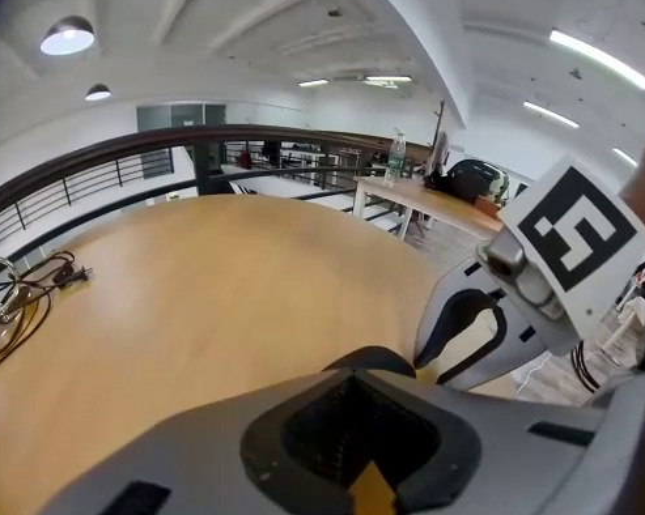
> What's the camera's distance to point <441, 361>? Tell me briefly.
Roughly 7.3 inches.
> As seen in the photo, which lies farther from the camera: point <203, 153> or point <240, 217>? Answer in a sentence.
I'd go with point <203, 153>.
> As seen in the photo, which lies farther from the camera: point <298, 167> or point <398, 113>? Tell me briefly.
Point <398, 113>, by depth.
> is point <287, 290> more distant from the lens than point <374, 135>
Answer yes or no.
No
